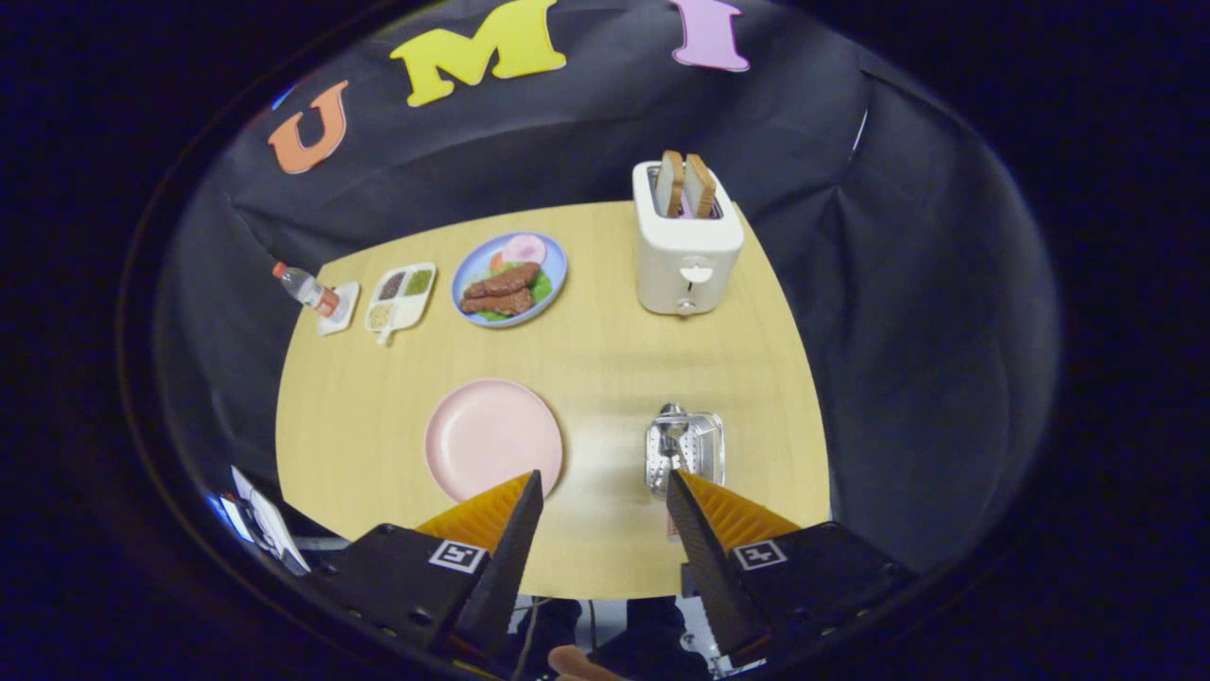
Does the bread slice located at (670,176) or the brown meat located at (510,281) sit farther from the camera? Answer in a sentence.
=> The brown meat is further away.
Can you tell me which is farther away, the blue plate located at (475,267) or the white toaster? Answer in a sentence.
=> It's the blue plate.
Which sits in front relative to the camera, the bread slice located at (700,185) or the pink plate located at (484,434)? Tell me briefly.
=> Going with the bread slice.
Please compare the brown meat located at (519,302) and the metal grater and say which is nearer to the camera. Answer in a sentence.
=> It looks like the metal grater is nearer.
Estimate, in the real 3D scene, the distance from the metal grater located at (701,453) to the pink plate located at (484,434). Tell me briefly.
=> Just about 11 inches.
